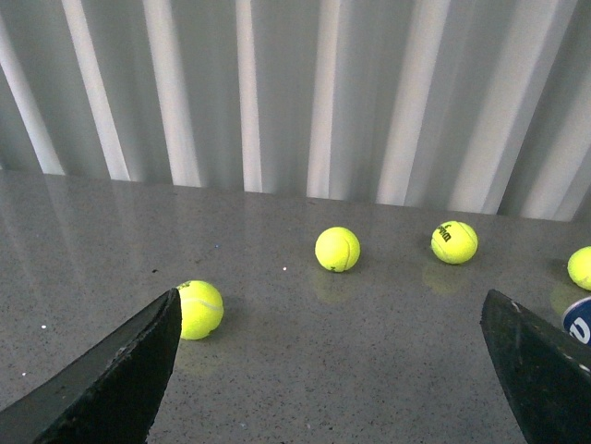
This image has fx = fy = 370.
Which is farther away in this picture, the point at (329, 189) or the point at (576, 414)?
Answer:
point at (329, 189)
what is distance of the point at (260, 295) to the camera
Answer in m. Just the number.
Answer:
0.503
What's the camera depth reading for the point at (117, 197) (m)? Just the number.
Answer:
0.725
